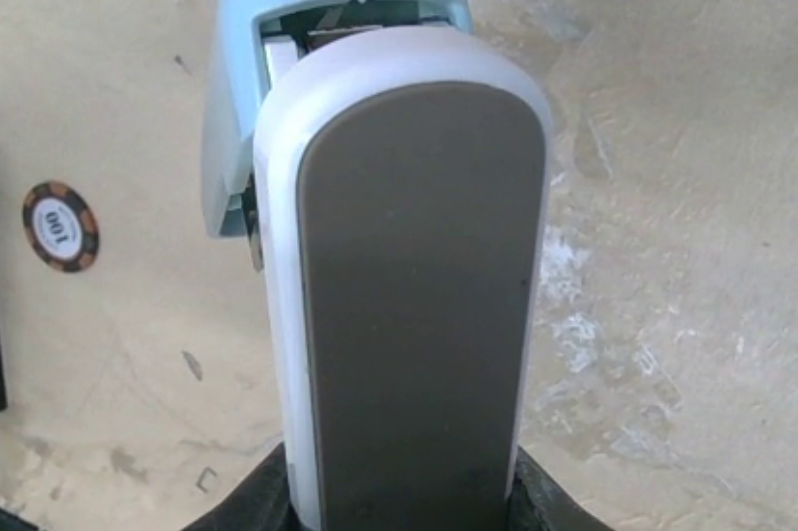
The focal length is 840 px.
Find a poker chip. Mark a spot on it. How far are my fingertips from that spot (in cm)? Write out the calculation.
Where the fingertips would meet: pixel (400, 504), depth ≈ 14.8 cm
Poker chip: pixel (57, 217), depth ≈ 36.0 cm
Ahead = object depth - fingertip depth = 36.0 - 14.8 = 21.2 cm
Right of the fingertips ≈ -15.1 cm
Down from the fingertips ≈ -8.6 cm
Total distance = √(ahead² + right² + down²) = √(21.2² + (-15.1)² + (-8.6)²) = 27.4 cm
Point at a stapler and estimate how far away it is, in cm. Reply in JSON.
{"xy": [375, 120], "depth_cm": 7.8}
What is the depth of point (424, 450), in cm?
10.3
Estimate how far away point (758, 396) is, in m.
0.27
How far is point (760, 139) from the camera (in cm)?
24.2
